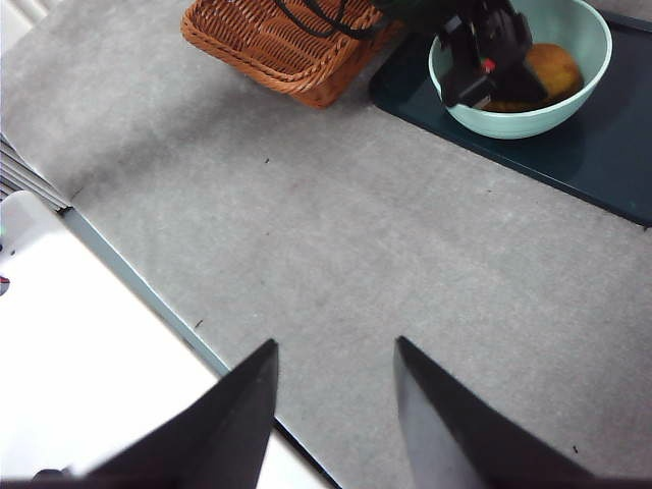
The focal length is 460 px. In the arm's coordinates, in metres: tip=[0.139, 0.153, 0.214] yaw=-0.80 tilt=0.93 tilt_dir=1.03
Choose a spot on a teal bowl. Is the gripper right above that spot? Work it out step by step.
Teal bowl: at (572, 24)
Where the gripper would land: (436, 440)
Error right in the image: about 0.132 m
Error up in the image: about 0.268 m
Image right, in the arm's axes = (cos(yaw), sin(yaw)) = (cos(-0.80), sin(-0.80)) = (0.697, -0.717)
Image up, in the arm's axes = (-sin(yaw), cos(yaw)) = (0.717, 0.697)
Move = error right * image right + error up * image up = 0.132 * (0.697, -0.717) + 0.268 * (0.717, 0.697) = (0.284, 0.092) m
Target = tip + move = (0.139, 0.153) + (0.284, 0.092) = (0.423, 0.245) m
Distance to move = sqrt(0.284^2 + 0.092^2) = 0.299 m
Lined up (within 0.02 m)? 0.299 >= 0.02, so no
